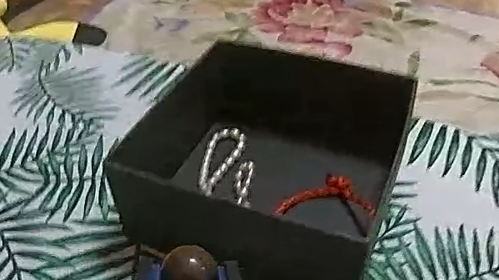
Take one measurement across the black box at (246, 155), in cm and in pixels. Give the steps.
Actual size ≈ 14.4 cm
Opposite edges: (139, 120), (386, 201)
Size in pixels = √((386 - 139)² + (201 - 120)²) = 260 px
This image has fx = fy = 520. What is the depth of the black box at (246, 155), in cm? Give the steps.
Depth = focal length × actual size / size in pixels = 520 × 14.4 / 260 = 28.8 cm
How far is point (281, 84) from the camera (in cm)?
31.0
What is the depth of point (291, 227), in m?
0.202
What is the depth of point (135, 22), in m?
1.087
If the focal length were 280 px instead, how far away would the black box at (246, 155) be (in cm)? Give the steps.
Depth = focal length × actual size / size in pixels = 280 × 14.4 / 260 = 15.5 cm
